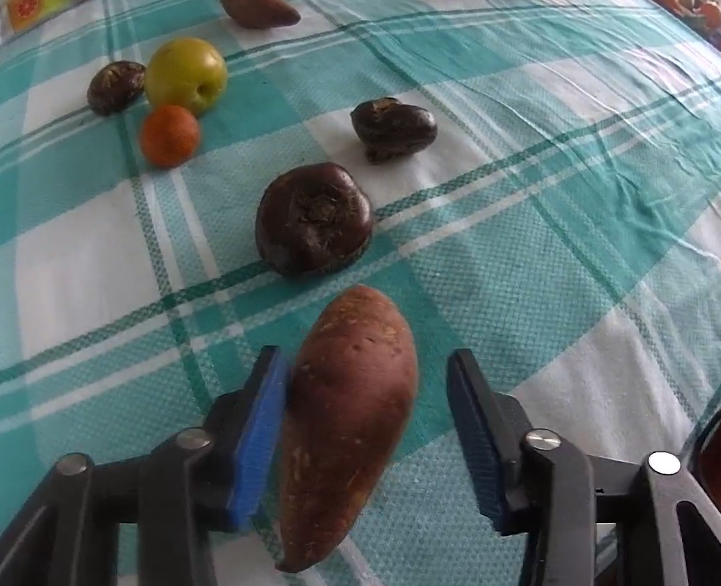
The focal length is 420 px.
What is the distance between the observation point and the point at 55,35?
284 millimetres

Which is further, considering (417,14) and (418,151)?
(417,14)

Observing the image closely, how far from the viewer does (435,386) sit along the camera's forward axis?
15.3cm

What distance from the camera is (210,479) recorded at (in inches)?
2.87

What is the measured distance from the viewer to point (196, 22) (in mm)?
283

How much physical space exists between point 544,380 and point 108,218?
211 millimetres

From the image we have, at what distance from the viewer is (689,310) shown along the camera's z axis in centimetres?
17.4

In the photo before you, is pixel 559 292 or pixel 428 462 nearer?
pixel 428 462

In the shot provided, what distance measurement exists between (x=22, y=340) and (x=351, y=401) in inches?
6.07

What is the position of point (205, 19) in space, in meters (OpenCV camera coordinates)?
(-0.134, -0.228, 0.286)

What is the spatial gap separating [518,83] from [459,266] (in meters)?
0.173

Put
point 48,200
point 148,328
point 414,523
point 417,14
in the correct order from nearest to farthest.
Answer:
1. point 414,523
2. point 148,328
3. point 48,200
4. point 417,14

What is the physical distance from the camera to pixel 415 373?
12.7 centimetres

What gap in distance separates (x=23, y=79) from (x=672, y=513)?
1.498 ft

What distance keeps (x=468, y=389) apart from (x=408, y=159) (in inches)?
5.70

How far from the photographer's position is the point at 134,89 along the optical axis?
0.715 ft

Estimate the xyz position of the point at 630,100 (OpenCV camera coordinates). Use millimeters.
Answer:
(224, -152, 269)

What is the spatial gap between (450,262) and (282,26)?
227 millimetres

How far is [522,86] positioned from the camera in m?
0.257

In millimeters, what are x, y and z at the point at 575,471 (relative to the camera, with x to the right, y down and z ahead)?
(40, 34, 67)

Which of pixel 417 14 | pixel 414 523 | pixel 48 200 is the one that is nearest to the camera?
pixel 414 523

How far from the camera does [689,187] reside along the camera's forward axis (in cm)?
22.3

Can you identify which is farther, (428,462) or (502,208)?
(502,208)
